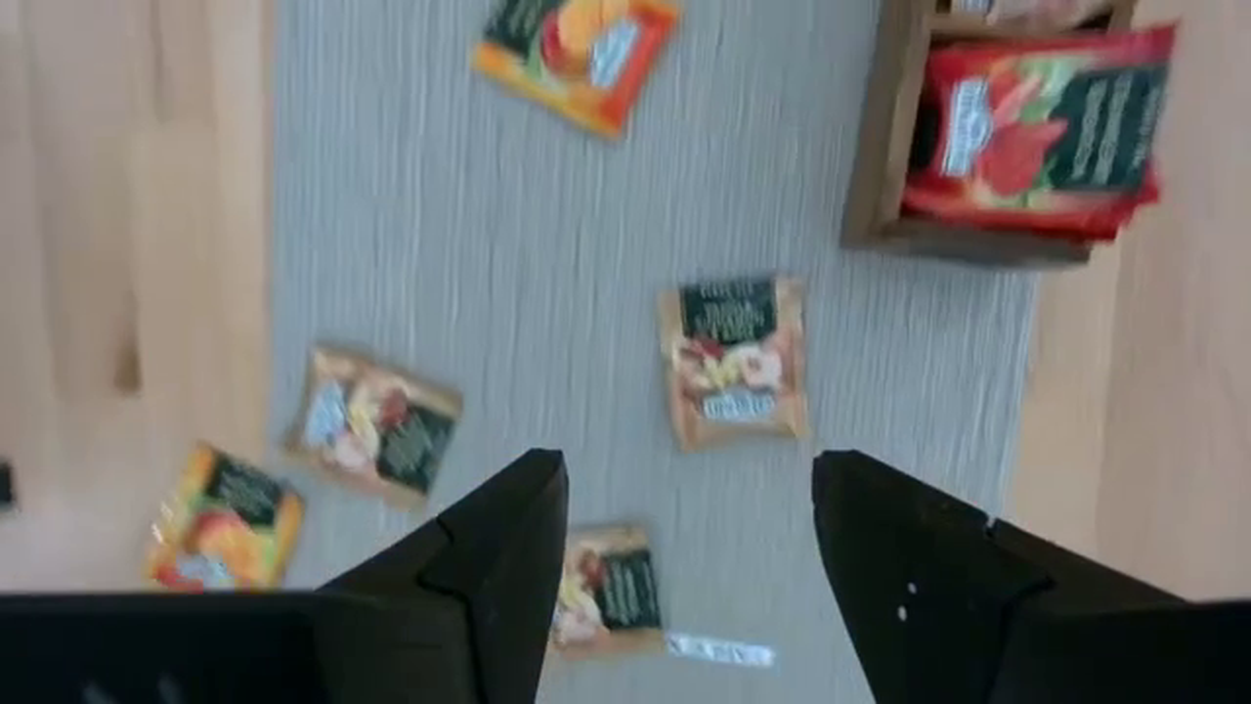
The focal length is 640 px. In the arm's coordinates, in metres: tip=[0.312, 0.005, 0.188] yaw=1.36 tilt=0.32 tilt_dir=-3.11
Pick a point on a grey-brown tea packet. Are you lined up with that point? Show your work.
Grey-brown tea packet: at (737, 362)
Where the gripper would land: (684, 373)
Error right in the picture ≈ 0.025 m
Error up in the picture ≈ 0.005 m
Picture right, in the arm's axes = (cos(yaw), sin(yaw)) = (cos(1.36), sin(1.36)) = (0.209, 0.978)
Picture up, in the arm's axes = (-sin(yaw), cos(yaw)) = (-0.978, 0.209)
Move = error right · picture right + error up · picture up = 0.025 · (0.209, 0.978) + 0.005 · (-0.978, 0.209) = (0.000, 0.025) m
Target = tip + move = (0.312, 0.005) + (0.000, 0.025) = (0.312, 0.030) m
Length of the move = √(0.000² + 0.025²) = 0.025 m
Lined up (within 0.02 m)? 0.025 ≥ 0.02, so no
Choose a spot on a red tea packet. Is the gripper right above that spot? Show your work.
Red tea packet: at (1046, 126)
Where the gripper would land: (684, 373)
Error right in the picture ≈ 0.129 m
Error up in the picture ≈ 0.095 m
Picture right, in the arm's axes = (cos(yaw), sin(yaw)) = (cos(1.36), sin(1.36)) = (0.209, 0.978)
Picture up, in the arm's axes = (-sin(yaw), cos(yaw)) = (-0.978, 0.209)
Move = error right · picture right + error up · picture up = 0.129 · (0.209, 0.978) + 0.095 · (-0.978, 0.209) = (-0.066, 0.146) m
Target = tip + move = (0.312, 0.005) + (-0.066, 0.146) = (0.246, 0.151) m
Length of the move = √((-0.066)² + 0.146²) = 0.160 m
Lined up (within 0.02 m)? 0.160 ≥ 0.02, so no
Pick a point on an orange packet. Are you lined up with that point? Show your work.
Orange packet: at (581, 53)
Where the gripper would land: (684, 373)
Error right in the picture ≈ -0.048 m
Error up in the picture ≈ 0.148 m
Picture right, in the arm's axes = (cos(yaw), sin(yaw)) = (cos(1.36), sin(1.36)) = (0.209, 0.978)
Picture up, in the arm's axes = (-sin(yaw), cos(yaw)) = (-0.978, 0.209)
Move = error right · picture right + error up · picture up = -0.048 · (0.209, 0.978) + 0.148 · (-0.978, 0.209) = (-0.155, -0.016) m
Target = tip + move = (0.312, 0.005) + (-0.155, -0.016) = (0.157, -0.011) m
Length of the move = √((-0.155)² + (-0.016)²) = 0.156 m
Lined up (within 0.02 m)? 0.156 ≥ 0.02, so no
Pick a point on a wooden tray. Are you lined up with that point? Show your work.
Wooden tray: at (904, 145)
Where the gripper would land: (684, 373)
Error right in the picture ≈ 0.083 m
Error up in the picture ≈ 0.092 m
Picture right, in the arm's axes = (cos(yaw), sin(yaw)) = (cos(1.36), sin(1.36)) = (0.209, 0.978)
Picture up, in the arm's axes = (-sin(yaw), cos(yaw)) = (-0.978, 0.209)
Move = error right · picture right + error up · picture up = 0.083 · (0.209, 0.978) + 0.092 · (-0.978, 0.209) = (-0.073, 0.100) m
Target = tip + move = (0.312, 0.005) + (-0.073, 0.100) = (0.239, 0.105) m
Length of the move = √((-0.073)² + 0.100²) = 0.124 m
Lined up (within 0.02 m)? 0.124 ≥ 0.02, so no
